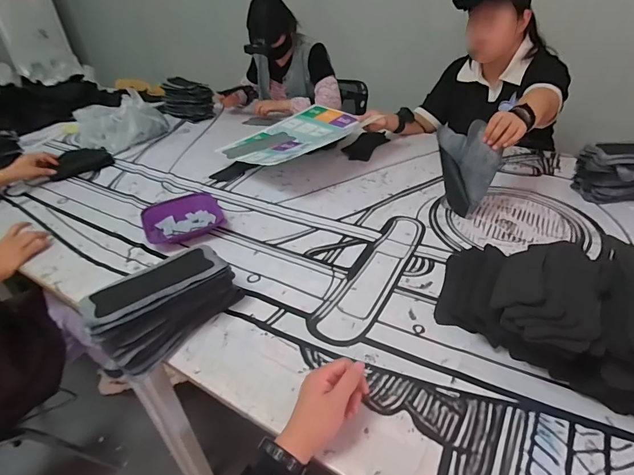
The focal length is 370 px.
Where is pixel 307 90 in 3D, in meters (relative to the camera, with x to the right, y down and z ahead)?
(-0.046, -0.714, 1.815)

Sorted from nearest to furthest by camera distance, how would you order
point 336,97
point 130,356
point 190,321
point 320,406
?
point 320,406 → point 130,356 → point 190,321 → point 336,97

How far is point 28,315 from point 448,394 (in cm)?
114.9

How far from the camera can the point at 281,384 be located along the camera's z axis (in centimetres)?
58.7

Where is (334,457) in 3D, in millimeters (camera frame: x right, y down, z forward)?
(23, 292, 496)

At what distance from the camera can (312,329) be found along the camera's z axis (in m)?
0.677

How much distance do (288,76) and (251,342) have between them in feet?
4.898

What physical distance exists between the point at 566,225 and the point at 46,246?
1.325 meters

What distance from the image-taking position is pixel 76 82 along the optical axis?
2376 mm

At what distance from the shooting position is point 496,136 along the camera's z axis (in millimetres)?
861

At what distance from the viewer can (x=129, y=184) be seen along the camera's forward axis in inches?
49.29

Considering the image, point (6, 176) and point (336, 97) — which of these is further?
point (336, 97)

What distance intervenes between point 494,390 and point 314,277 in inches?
15.29

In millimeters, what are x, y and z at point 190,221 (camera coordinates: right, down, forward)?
(-341, -42, 1004)

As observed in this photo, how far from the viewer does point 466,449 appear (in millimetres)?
493

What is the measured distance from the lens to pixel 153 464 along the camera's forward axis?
1.315 metres

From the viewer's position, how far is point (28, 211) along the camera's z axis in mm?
1173

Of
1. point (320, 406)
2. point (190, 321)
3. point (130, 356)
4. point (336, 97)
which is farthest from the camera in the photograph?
point (336, 97)

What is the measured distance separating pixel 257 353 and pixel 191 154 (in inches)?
39.79

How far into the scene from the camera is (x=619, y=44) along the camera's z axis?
2.029 m

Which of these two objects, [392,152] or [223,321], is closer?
[223,321]

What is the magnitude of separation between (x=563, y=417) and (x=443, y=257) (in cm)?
36.7

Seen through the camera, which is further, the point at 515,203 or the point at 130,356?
the point at 515,203
